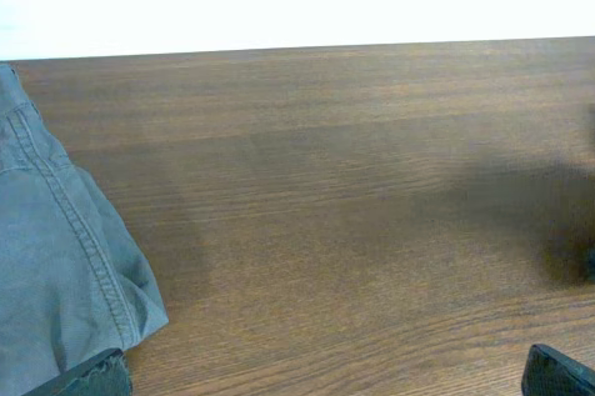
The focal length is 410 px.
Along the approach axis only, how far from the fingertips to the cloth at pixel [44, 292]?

Approx. 11.8 centimeters.

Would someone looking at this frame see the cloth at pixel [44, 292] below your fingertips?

No.

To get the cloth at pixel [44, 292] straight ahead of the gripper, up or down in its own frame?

Down.

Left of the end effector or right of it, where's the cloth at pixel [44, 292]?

Left.

